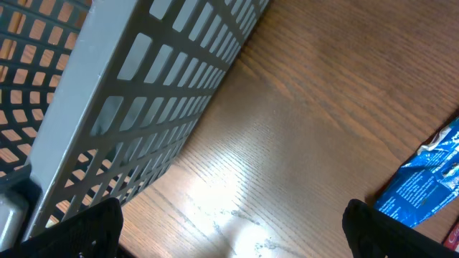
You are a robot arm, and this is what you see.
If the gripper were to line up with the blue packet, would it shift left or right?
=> right
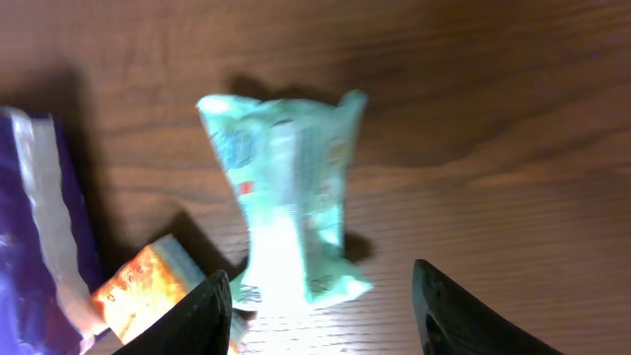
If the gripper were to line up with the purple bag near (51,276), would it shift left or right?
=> left
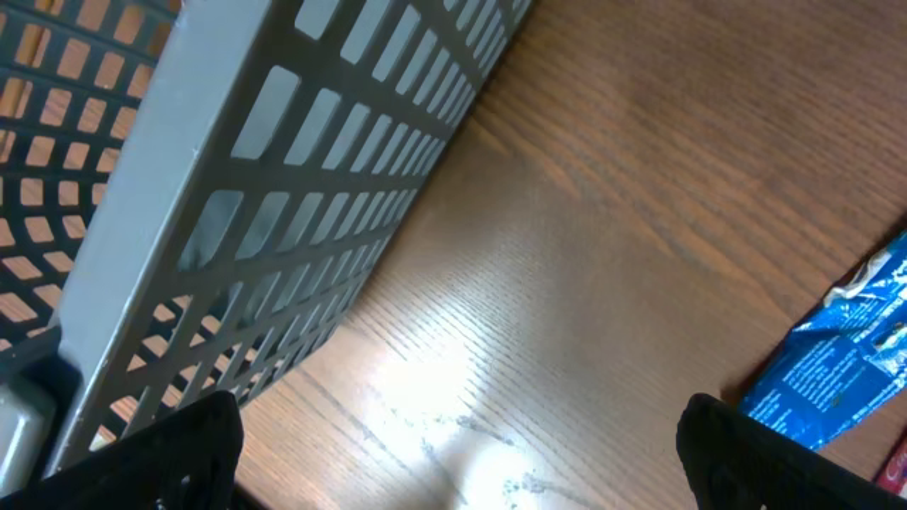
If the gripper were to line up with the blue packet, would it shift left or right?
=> right
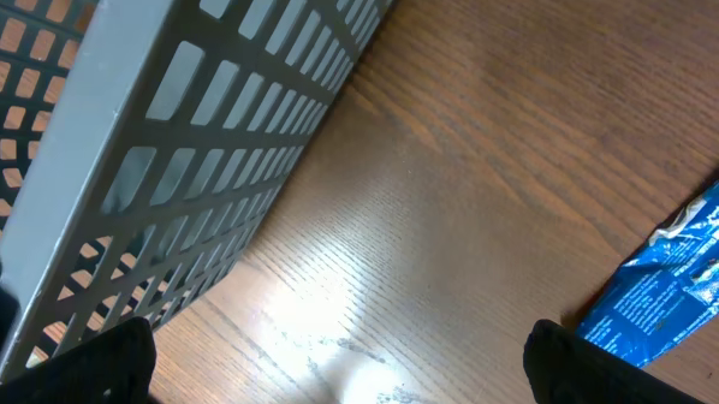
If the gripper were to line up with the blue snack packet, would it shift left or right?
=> right
